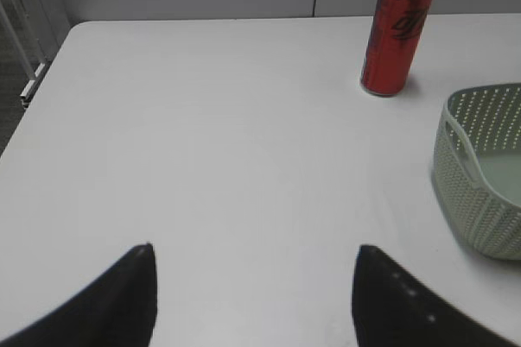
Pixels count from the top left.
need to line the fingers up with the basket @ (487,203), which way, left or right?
Easy: right.
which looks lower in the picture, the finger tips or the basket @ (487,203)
In the picture, the finger tips appear lower than the basket @ (487,203).
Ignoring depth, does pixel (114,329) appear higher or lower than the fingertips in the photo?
In the photo, pixel (114,329) appears lower than the fingertips.
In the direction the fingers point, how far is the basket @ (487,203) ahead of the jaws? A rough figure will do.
The basket @ (487,203) is 22 centimetres ahead.
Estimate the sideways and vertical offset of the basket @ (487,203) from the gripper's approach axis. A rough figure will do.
It's 19 centimetres right and 8 centimetres down in the gripper's frame.
